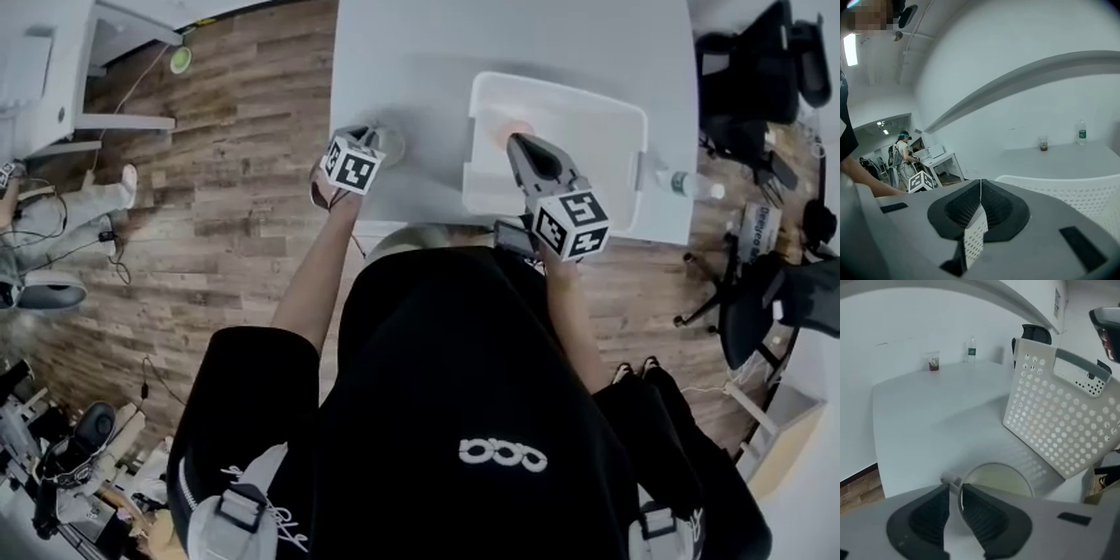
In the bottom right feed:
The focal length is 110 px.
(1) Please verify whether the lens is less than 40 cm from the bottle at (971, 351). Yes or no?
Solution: No.
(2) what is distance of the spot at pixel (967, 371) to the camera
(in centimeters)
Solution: 70.3
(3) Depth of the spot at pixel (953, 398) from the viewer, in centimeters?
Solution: 40.7
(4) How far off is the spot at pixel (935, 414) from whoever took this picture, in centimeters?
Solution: 32.3
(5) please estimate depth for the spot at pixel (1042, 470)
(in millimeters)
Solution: 231
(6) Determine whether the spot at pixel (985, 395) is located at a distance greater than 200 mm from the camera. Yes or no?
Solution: Yes.
